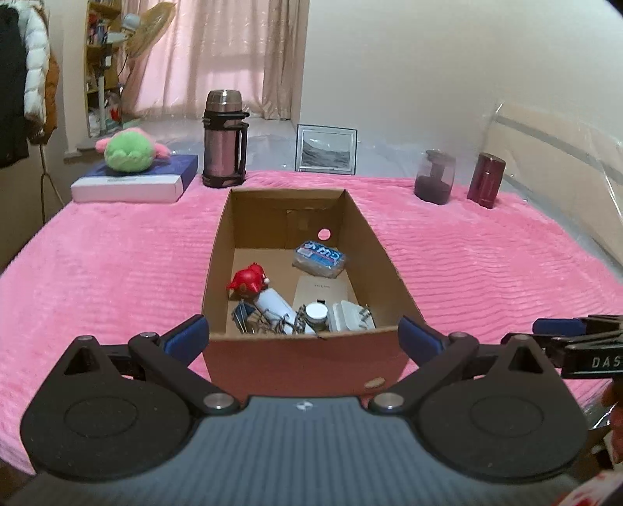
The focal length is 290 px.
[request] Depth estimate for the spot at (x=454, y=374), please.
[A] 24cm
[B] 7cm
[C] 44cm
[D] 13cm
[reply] [B]
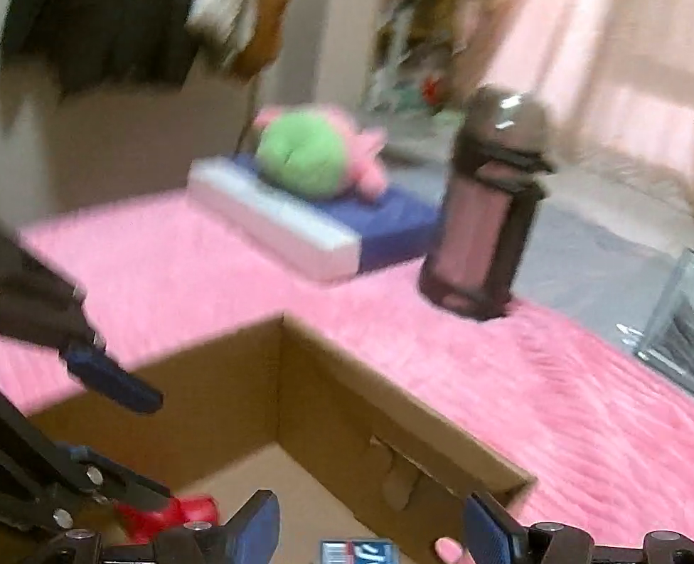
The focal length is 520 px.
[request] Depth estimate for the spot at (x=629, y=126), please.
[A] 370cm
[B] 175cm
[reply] [B]
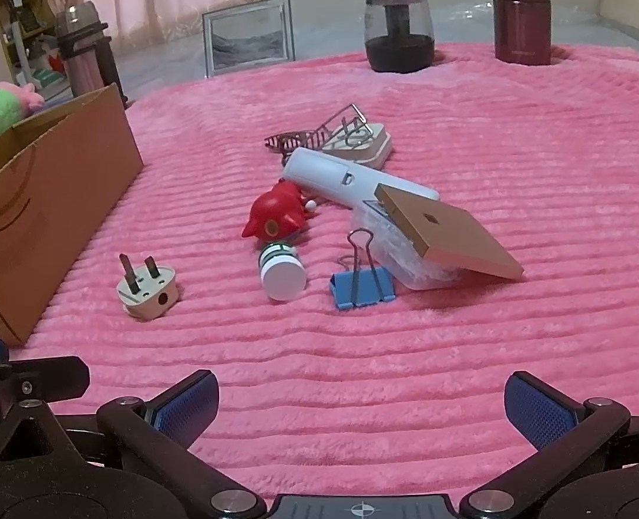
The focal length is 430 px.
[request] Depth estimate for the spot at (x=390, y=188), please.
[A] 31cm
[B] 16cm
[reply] [A]
